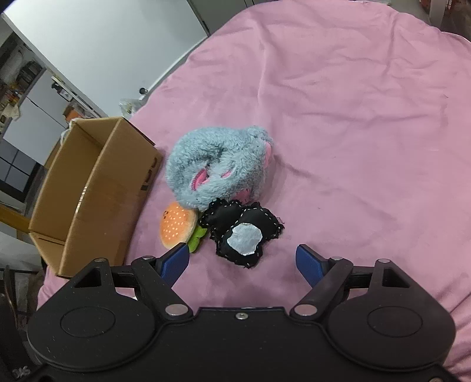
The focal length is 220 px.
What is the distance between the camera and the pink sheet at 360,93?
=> 210 mm
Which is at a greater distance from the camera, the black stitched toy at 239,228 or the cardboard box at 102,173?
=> the cardboard box
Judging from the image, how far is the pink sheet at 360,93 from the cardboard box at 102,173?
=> 304 mm
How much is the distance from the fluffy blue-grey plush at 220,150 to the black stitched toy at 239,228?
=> 65 mm
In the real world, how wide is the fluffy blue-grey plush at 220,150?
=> 84 mm
